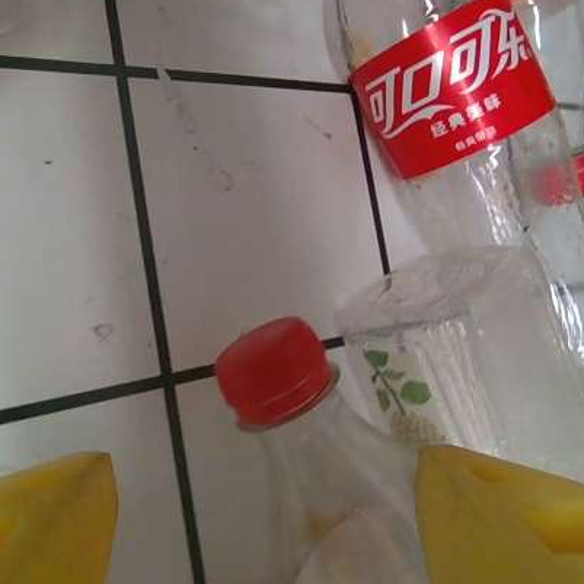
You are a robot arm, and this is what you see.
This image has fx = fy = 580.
whats the distance gripper tips -> the red-capped bottle at (290, 407)
Measure in centimetres. A rough figure will do.
Answer:
6 cm
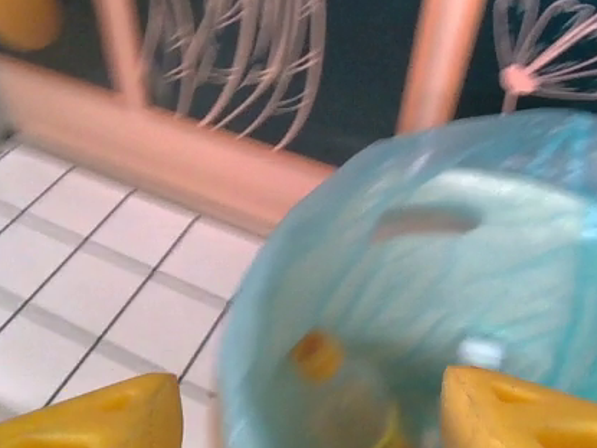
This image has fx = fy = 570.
whats the distance gripper tips -> the blurred bottle at (348, 415)
Measure in centimetres. A rough figure will do.
Answer:
30 cm
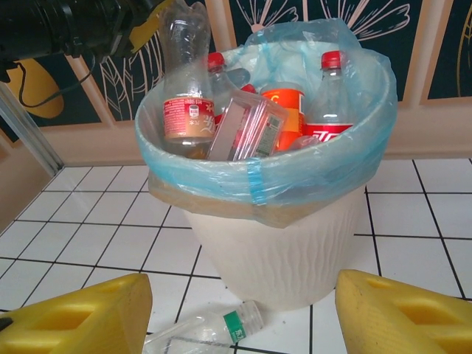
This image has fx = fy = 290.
whats the distance gripper tips -> the red-labelled bottle at (327, 96)
Measure in centimetres. A rough figure will do.
Answer:
31 cm
